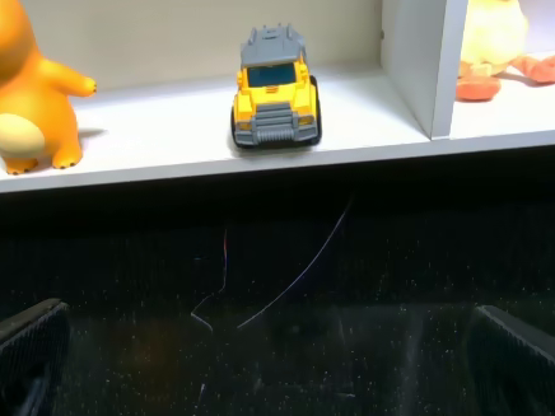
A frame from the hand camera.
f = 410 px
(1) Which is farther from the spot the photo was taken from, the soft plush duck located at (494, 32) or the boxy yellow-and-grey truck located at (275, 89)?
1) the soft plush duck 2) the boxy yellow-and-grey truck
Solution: 1) the soft plush duck
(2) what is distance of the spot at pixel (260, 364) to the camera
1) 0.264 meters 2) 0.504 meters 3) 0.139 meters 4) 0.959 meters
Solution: 1) 0.264 meters
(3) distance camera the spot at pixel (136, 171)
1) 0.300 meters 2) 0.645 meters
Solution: 1) 0.300 meters
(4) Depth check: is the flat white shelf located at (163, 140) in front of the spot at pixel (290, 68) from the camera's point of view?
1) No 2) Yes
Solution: 1) No
